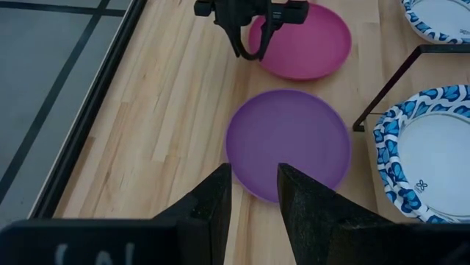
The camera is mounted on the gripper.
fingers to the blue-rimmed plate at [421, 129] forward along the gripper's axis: 19.6 cm.
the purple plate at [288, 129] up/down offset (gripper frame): 7.4 cm down.
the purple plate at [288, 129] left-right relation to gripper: Right.
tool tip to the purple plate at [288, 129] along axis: 28.7 cm.
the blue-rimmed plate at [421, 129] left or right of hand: Right.
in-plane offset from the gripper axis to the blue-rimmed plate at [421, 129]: 23.2 cm to the right / 4.3 cm down.
